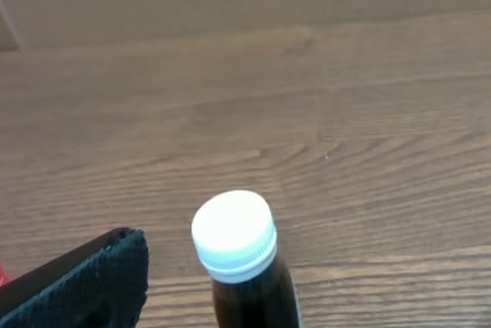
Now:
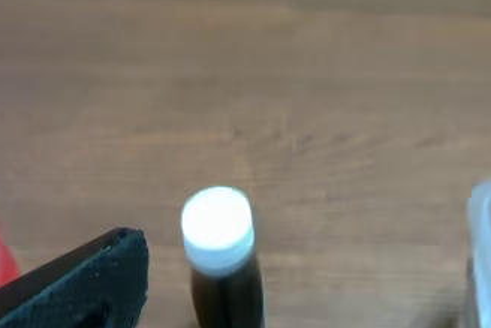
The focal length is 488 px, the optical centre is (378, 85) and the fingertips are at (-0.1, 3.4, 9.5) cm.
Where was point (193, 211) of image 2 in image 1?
[205, 217]
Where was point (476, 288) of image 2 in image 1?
out of view
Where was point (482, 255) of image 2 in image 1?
out of view
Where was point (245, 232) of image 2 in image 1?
[265, 234]
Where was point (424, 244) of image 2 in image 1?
[480, 240]
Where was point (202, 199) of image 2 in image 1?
[215, 204]
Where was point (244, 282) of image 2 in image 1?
[271, 287]
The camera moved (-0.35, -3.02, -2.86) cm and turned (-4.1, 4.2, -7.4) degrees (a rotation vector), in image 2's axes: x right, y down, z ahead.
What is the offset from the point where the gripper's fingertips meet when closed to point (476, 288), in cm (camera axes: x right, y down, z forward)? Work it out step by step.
Same point in image 1: out of view, so can't triangulate
Depth by eye: about 21.9 cm
Right of the camera = (x - centre x) * depth / focal length = (476 - 378) * 21.9 / 488 = 4.4 cm
Down from the camera = (y - centre y) * depth / focal length = (288 - 85) * 21.9 / 488 = 9.1 cm
From the fingertips = (right, down, depth) - fingertips = (4.4, 9.1, 21.9) - (-0.1, 3.4, 9.5) = (4.5, 5.7, 12.4) cm
Between the fingers? no
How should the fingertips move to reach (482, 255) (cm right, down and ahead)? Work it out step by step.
Same point in image 1: out of view, so can't triangulate
Depth by eye: about 22.6 cm
Right of the camera = (x - centre x) * depth / focal length = (482 - 378) * 22.6 / 488 = 4.8 cm
Down from the camera = (y - centre y) * depth / focal length = (255 - 85) * 22.6 / 488 = 7.9 cm
From the fingertips = (right, down, depth) - fingertips = (4.8, 7.9, 22.6) - (-0.1, 3.4, 9.5) = (4.9, 4.5, 13.1) cm
Between the fingers? no
